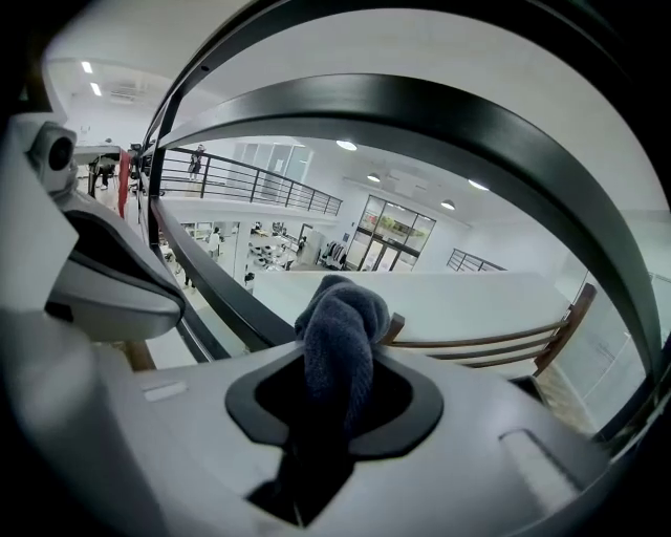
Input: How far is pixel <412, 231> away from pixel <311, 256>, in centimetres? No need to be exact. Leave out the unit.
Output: 545
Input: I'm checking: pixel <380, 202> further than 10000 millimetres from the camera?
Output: No.
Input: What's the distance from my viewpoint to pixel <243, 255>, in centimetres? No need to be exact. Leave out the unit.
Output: 394
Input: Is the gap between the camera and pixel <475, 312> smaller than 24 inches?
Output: No.
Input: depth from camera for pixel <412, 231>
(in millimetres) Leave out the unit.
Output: 7111
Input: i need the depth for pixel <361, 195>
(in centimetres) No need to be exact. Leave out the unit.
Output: 752
